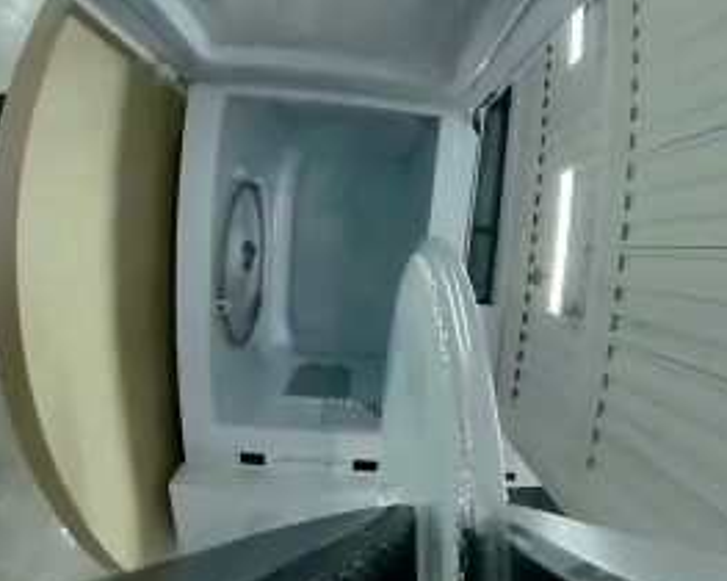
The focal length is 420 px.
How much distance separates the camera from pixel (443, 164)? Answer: Depth: 340 mm.
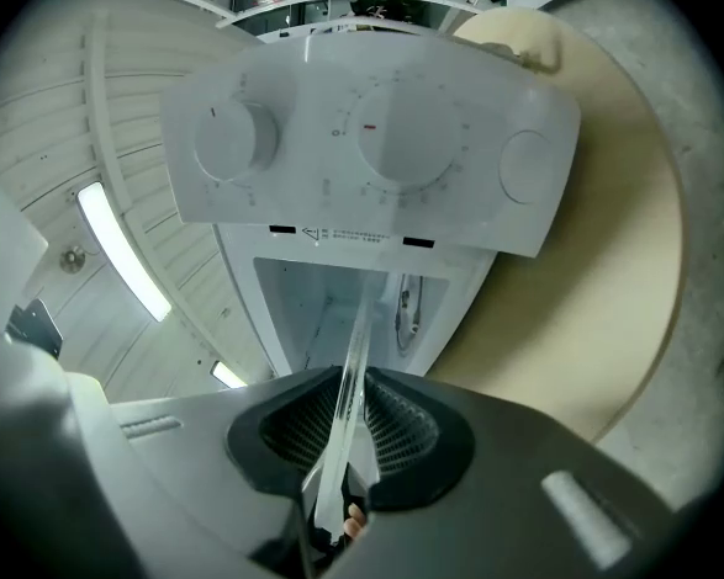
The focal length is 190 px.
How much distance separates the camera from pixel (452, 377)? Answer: Depth: 214 mm.
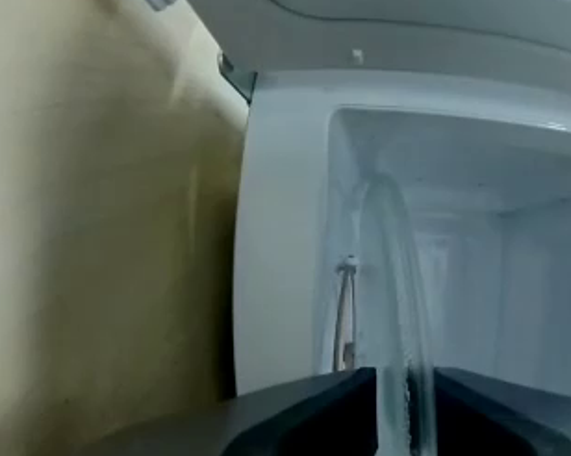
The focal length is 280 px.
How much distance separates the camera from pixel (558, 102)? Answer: Depth: 78 mm.
